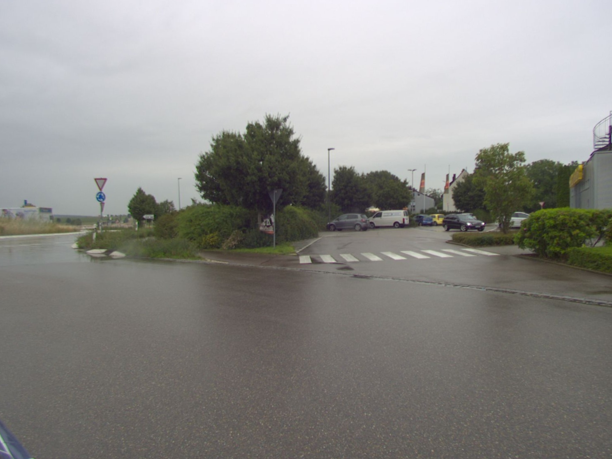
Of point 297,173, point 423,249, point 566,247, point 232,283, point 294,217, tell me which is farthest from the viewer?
point 294,217

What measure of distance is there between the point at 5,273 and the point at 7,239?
21813 millimetres

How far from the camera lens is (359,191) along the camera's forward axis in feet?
147

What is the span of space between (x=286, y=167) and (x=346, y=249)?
4582mm

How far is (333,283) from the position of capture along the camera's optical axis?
9621mm

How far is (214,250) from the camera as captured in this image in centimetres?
2138

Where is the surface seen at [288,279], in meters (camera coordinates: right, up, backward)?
(-0.44, -1.21, -10.42)

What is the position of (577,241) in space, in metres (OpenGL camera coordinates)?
(7.52, -0.32, -11.15)

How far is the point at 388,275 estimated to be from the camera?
10.7 meters

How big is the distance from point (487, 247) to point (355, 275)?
8.00 meters

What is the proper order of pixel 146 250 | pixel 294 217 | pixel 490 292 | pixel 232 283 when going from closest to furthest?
pixel 490 292 < pixel 232 283 < pixel 146 250 < pixel 294 217

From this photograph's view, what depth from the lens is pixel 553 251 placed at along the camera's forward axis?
461 inches

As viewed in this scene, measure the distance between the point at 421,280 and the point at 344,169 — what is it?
37199 mm

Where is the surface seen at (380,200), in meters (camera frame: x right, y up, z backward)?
(9.22, 3.52, -50.21)

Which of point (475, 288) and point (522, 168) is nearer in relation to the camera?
point (475, 288)

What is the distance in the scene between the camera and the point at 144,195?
71806 mm

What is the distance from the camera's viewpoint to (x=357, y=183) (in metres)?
45.0

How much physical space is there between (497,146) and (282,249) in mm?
10267

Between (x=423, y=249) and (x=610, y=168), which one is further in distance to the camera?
(x=610, y=168)

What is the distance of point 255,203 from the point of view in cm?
1969

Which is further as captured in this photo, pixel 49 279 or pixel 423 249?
pixel 423 249

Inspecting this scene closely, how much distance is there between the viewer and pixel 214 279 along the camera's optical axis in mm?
10826

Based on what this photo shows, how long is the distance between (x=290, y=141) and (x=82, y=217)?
41.5 ft
